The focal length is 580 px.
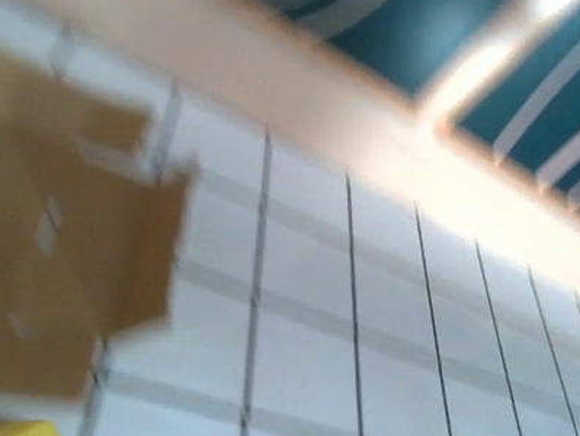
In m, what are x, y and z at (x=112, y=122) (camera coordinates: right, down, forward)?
(-0.143, -0.077, 0.482)

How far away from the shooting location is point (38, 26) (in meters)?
0.50

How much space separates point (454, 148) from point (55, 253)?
15.72 inches

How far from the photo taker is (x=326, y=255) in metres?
0.54

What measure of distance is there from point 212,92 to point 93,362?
0.972ft

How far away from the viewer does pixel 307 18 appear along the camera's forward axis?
50.2 centimetres

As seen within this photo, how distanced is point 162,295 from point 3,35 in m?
0.26

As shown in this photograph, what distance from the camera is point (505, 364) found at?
0.59 m

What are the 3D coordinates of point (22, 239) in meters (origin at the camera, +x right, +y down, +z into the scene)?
(-0.170, 0.014, 0.381)

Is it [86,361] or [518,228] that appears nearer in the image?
[86,361]

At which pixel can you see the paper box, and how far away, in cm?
(7,250), 37.1 cm

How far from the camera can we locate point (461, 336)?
578 mm

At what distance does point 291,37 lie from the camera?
1.695 ft

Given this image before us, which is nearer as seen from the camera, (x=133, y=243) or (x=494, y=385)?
(x=133, y=243)

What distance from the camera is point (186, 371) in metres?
0.39

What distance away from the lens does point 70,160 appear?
437 mm

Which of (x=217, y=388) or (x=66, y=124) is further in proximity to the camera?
(x=66, y=124)

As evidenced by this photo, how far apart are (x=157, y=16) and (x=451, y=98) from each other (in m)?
0.28
